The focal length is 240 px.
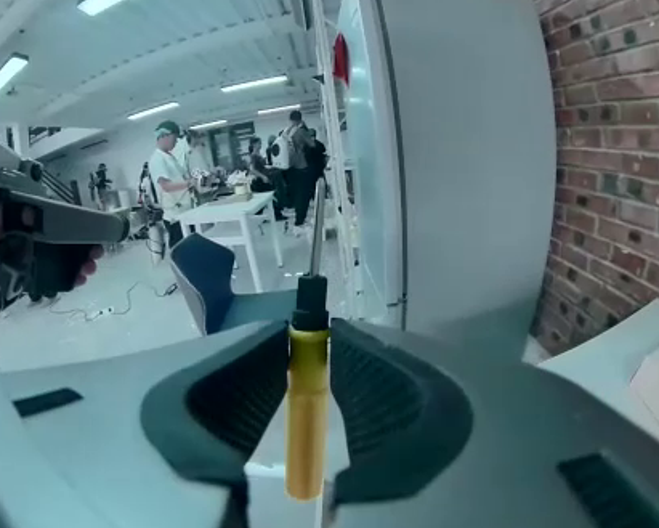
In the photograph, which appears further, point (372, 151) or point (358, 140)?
point (358, 140)

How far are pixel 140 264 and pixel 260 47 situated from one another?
3.495 metres

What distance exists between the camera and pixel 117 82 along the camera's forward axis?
2075mm

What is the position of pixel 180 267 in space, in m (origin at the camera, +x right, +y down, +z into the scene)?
(-0.557, 0.033, 0.828)

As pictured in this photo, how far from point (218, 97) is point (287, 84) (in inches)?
47.01

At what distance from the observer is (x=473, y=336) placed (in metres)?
0.747

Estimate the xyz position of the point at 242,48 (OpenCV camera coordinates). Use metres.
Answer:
(-1.156, -2.863, 2.318)

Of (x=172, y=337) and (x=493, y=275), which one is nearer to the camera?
(x=493, y=275)

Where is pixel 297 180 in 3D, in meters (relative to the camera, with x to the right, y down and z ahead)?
(-0.427, -1.109, 3.083)

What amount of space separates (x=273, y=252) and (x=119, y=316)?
174.3 centimetres

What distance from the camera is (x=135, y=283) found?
90.77 inches

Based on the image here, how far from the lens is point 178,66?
7.515ft

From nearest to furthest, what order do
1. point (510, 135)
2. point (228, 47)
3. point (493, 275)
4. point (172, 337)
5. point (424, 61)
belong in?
point (424, 61), point (510, 135), point (493, 275), point (172, 337), point (228, 47)

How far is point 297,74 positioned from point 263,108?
78.4cm

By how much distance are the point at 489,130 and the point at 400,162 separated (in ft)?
0.829

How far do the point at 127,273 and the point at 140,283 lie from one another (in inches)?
20.04

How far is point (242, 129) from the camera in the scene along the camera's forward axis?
3307 mm

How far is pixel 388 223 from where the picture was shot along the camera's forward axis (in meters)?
0.566

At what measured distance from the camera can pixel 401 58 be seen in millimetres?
401

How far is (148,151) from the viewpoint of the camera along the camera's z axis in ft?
10.678

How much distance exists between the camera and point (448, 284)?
65.2 centimetres

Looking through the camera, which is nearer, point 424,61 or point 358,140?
point 424,61

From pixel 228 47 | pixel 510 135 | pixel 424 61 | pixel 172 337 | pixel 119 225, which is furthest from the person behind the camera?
pixel 228 47
